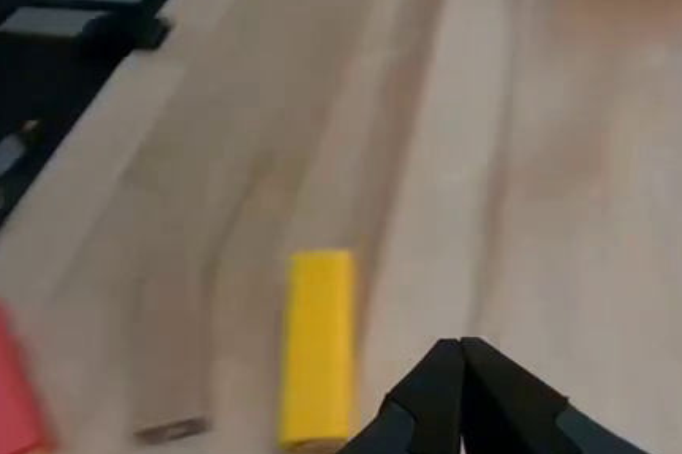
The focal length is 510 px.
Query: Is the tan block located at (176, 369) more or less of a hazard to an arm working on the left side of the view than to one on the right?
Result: more
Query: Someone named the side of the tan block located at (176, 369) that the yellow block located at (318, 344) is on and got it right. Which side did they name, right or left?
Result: right
